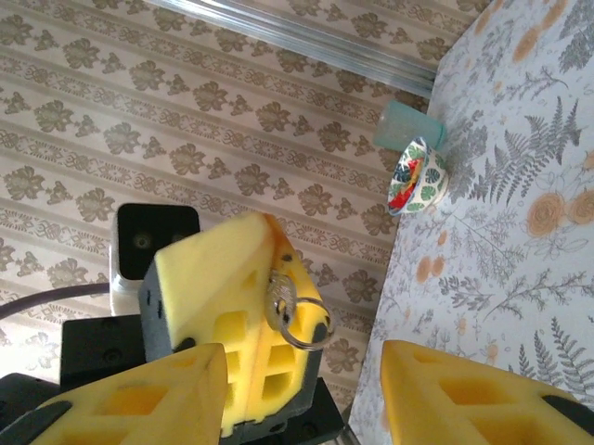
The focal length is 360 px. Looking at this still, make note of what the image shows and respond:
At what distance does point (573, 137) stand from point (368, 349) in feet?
1.465

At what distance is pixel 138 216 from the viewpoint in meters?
0.178

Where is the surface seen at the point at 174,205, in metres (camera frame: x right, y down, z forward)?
(-0.066, -0.009, 0.190)

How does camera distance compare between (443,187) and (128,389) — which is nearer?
(128,389)

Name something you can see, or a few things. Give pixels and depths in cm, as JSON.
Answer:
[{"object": "silver key", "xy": [279, 298], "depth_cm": 9.9}]

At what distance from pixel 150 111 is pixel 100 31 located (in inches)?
8.02

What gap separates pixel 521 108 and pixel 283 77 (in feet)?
1.645

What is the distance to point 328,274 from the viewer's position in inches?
28.62

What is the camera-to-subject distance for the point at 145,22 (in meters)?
0.754

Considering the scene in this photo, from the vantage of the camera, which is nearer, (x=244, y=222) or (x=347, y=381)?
(x=244, y=222)

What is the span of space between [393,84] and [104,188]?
63.5 cm

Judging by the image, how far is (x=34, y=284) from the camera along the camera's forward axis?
66.7 cm

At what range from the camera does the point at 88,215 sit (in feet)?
2.272

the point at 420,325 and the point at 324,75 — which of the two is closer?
the point at 420,325

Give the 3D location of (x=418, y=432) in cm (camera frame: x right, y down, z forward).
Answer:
(2.2, 3.9, 6.6)

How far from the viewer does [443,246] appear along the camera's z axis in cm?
47.7

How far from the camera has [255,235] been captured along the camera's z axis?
0.333 feet

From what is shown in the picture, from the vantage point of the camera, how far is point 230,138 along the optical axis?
741 millimetres
